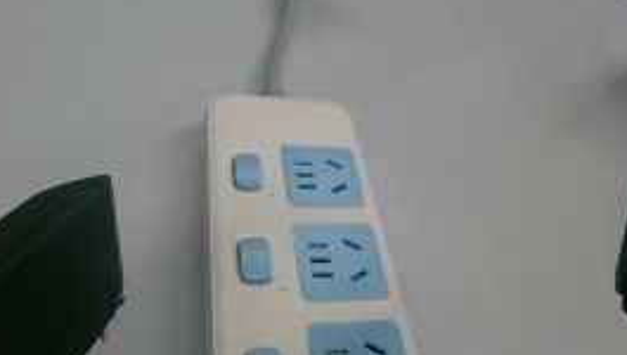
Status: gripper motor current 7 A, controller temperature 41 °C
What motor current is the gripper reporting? The gripper motor current is 7 A.
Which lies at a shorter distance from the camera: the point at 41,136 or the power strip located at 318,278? the power strip located at 318,278
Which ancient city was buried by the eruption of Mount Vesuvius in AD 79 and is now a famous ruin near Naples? Pompeii was buried by the eruption of Mount Vesuvius in AD 79.
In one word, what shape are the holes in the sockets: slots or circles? Slots
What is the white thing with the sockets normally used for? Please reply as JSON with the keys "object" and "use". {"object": "power strip", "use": "plugging several electrical devices into one outlet"}
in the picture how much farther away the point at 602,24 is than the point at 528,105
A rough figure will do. 11 centimetres
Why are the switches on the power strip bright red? They're actually light blue.
